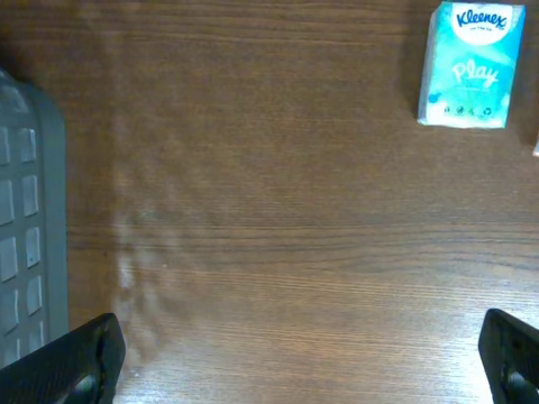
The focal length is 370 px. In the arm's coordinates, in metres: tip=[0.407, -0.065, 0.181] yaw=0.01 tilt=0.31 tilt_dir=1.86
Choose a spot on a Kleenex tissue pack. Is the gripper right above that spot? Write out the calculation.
Kleenex tissue pack: at (476, 28)
Going straight down, the gripper lands at: (324, 207)
Error right in the picture ~ 0.093 m
Error up in the picture ~ 0.121 m
Picture right, in the arm's axes = (cos(yaw), sin(yaw)) = (cos(0.01), sin(0.01)) = (1.000, 0.010)
Picture up, in the arm's axes = (-sin(yaw), cos(yaw)) = (-0.010, 1.000)
Move = error right * picture right + error up * picture up = 0.093 * (1.000, 0.010) + 0.121 * (-0.010, 1.000) = (0.092, 0.122) m
Goal = tip + move = (0.407, -0.065) + (0.092, 0.122) = (0.499, 0.057) m
Length of the move = sqrt(0.092**2 + 0.122**2) = 0.153 m
Lined up (within 0.02 m)? 0.153 >= 0.02, so no
